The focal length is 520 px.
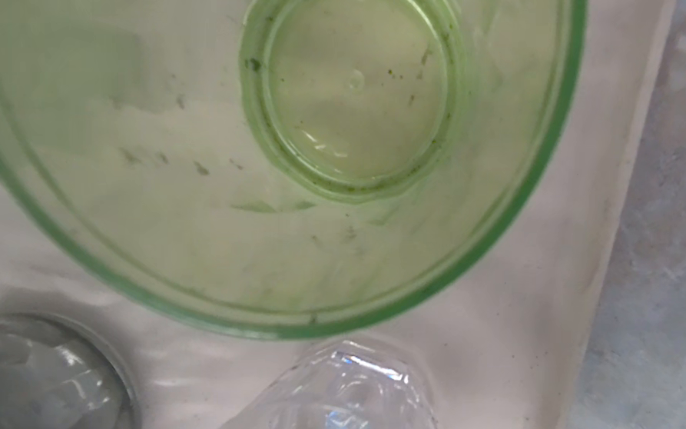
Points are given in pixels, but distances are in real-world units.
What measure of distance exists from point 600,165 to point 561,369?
0.054m

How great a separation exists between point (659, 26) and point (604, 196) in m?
0.040

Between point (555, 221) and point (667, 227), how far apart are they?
1.33 inches

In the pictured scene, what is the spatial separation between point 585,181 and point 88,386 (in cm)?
14.2

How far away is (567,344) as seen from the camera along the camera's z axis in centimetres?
13.3

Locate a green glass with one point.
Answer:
[261,65]

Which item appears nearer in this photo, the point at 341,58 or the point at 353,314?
the point at 353,314

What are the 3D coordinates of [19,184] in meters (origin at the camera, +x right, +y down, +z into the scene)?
(-0.037, -0.003, 0.072)

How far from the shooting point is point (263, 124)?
0.143 metres

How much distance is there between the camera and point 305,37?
0.141 metres

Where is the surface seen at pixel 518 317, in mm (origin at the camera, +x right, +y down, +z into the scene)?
(50, 28, 140)

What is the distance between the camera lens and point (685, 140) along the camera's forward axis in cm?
13.0

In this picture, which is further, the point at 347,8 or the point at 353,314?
the point at 347,8

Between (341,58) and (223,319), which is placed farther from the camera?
(341,58)

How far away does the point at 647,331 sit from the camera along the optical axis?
0.137 meters

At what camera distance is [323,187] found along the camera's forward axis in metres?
0.142

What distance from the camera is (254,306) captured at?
0.244ft

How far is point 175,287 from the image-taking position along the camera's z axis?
0.246ft
